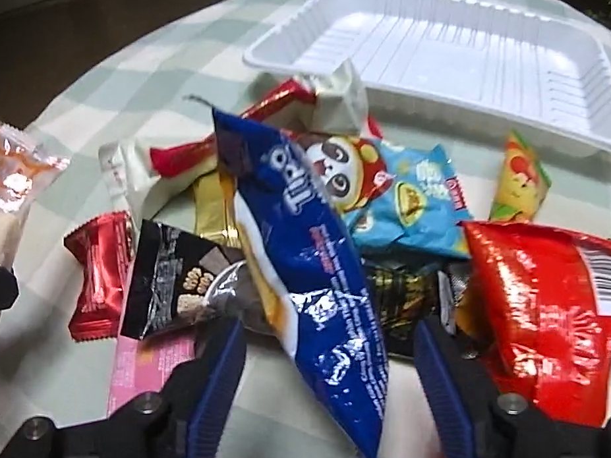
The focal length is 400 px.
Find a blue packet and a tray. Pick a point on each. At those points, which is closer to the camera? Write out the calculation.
Blue packet: pixel (303, 261), depth: about 11.7 cm
Tray: pixel (479, 65), depth: about 31.5 cm
Comparison: 11.7 < 31.5
Closer: blue packet
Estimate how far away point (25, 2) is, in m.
2.520
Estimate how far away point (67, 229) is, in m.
0.226
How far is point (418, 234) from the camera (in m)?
0.184
